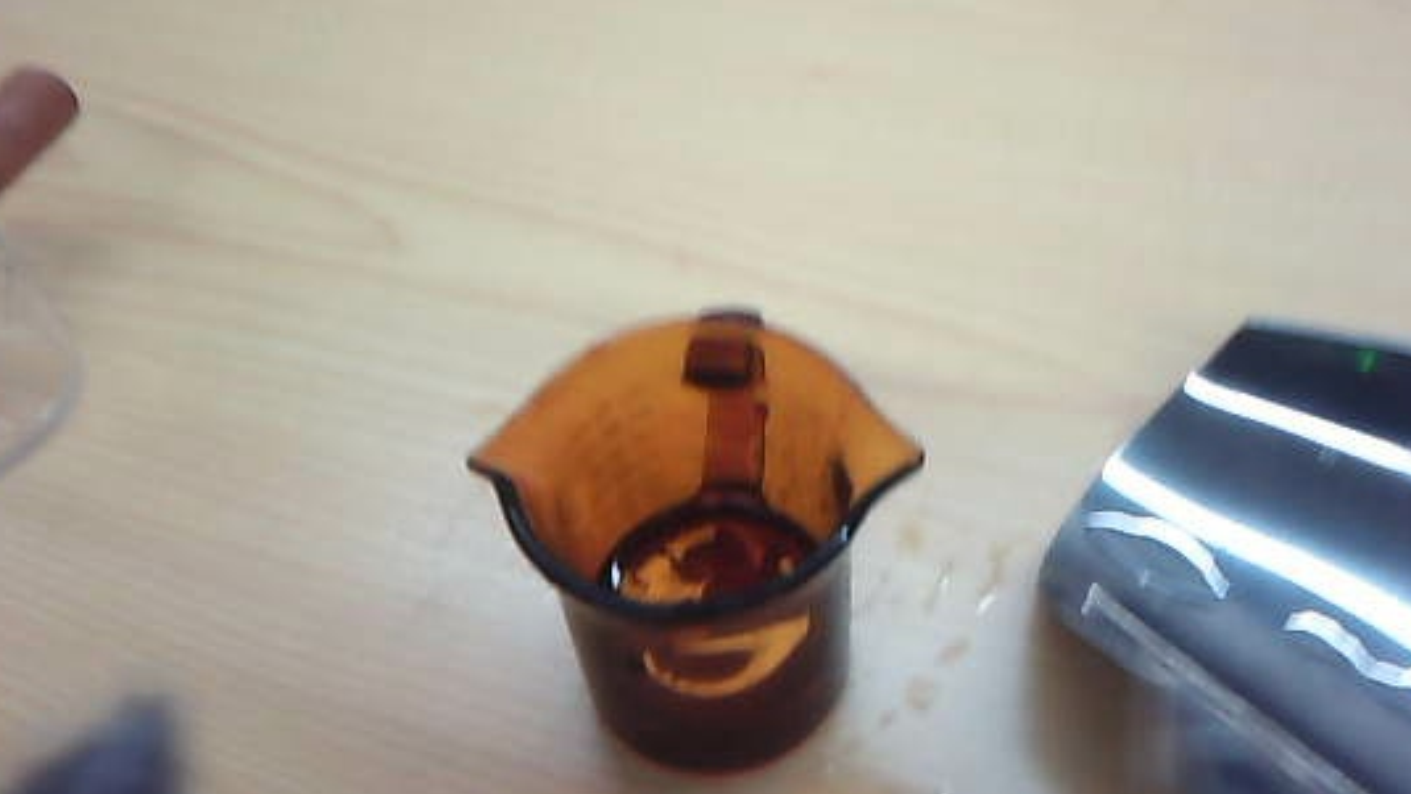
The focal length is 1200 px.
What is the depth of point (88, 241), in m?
0.327
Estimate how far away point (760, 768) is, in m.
0.211
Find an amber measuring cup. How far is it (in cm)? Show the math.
Pixel: (692, 476)
Endpoints: (554, 377), (845, 668)
Size in pixels = sqrt((845 - 554)^2 + (668 - 377)^2) = 412 px
True size ≈ 7.3 cm
Distance = focal length * true size / size in pixels = 1200 * 7.3 / 412 = 21.3 cm
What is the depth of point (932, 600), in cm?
23.4
